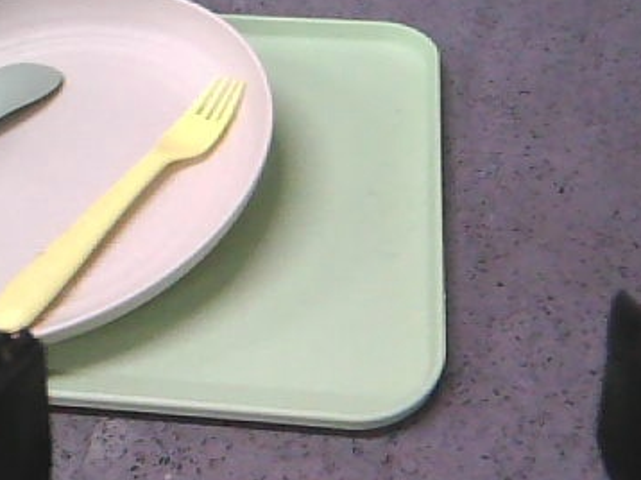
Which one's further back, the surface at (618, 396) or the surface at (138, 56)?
the surface at (138, 56)

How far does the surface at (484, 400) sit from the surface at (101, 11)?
291mm

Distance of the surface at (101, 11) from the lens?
473mm

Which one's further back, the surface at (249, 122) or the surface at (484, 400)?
the surface at (249, 122)

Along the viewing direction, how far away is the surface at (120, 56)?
470mm

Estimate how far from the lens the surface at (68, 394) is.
328mm

